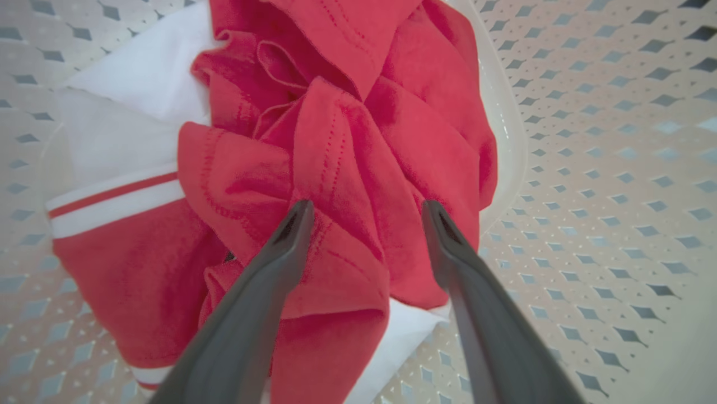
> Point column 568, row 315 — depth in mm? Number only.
125
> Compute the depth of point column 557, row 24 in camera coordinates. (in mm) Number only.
131
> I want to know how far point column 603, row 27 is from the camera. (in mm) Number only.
117
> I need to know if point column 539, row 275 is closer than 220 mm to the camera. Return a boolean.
true
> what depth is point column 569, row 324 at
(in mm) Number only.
122
